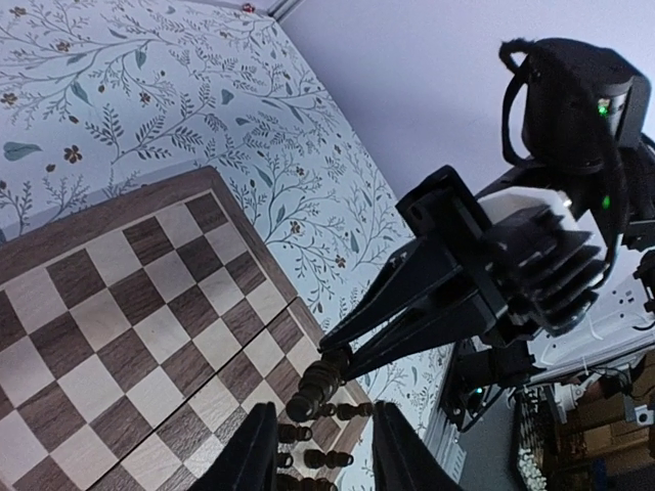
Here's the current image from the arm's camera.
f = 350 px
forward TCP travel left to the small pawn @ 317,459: 0.076m
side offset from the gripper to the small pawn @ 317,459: left 0.006m
